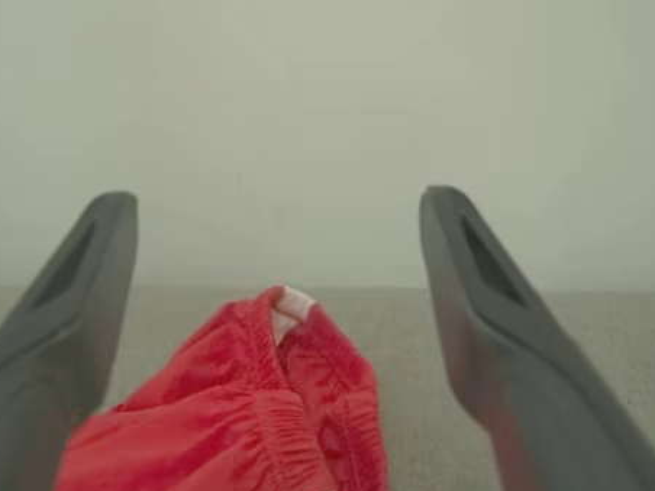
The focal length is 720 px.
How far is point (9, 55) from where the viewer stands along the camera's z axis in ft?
2.051

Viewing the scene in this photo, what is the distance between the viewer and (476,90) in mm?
577

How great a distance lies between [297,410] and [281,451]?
0.070 feet

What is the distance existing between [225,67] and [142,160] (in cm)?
11.9

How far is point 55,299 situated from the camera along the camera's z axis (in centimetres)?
9.0

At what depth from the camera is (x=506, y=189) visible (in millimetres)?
604

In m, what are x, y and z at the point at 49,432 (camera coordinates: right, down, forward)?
(-0.030, 0.021, 0.079)

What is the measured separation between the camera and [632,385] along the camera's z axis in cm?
37.0

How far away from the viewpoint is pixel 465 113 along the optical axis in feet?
1.922

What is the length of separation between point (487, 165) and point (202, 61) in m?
0.260

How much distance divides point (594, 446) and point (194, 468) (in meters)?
0.192

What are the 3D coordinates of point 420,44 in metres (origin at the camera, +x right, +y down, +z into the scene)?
(0.079, -0.165, 0.571)

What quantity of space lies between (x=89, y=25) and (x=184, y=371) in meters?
0.398

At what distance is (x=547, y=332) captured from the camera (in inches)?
3.35

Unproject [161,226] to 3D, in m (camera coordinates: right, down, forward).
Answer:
(-0.154, -0.018, 0.665)

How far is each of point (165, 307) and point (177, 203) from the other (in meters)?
0.193

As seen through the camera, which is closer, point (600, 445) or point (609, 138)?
point (600, 445)

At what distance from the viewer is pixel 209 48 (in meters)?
0.596

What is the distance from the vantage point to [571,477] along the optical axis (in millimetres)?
69
